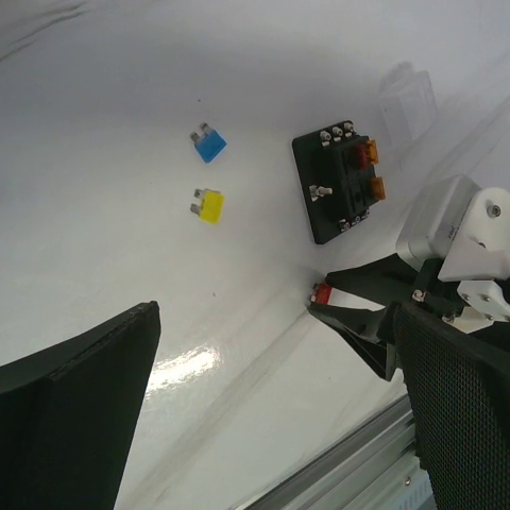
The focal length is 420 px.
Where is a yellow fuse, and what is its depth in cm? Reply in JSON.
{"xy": [208, 209], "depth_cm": 26.3}
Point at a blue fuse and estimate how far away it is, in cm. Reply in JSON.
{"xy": [208, 142], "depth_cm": 25.9}
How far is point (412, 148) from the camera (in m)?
0.418
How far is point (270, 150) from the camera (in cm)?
29.4
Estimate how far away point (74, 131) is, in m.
0.208
